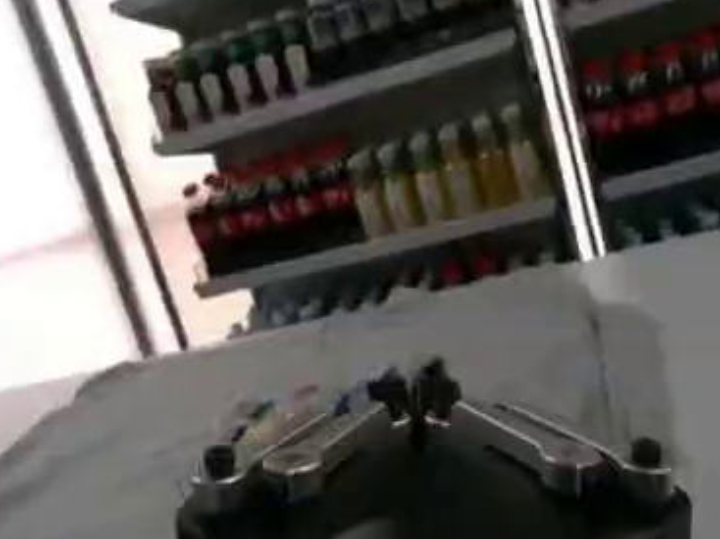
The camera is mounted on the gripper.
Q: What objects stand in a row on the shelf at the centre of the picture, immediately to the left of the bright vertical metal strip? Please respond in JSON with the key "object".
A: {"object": "bottles of yellow liquid"}
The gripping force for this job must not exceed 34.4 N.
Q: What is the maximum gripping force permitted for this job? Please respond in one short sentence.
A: The maximum permitted gripping force is 34.4 N.
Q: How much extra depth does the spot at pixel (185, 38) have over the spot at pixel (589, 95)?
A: 0.54 m
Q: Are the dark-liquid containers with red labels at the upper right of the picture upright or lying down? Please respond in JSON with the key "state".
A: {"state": "upright"}
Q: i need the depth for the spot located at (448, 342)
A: 0.56 m
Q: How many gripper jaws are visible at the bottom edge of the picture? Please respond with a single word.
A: Two
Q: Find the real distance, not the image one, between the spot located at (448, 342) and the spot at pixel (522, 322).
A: 0.07 m
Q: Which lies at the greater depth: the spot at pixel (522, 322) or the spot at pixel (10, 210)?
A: the spot at pixel (10, 210)
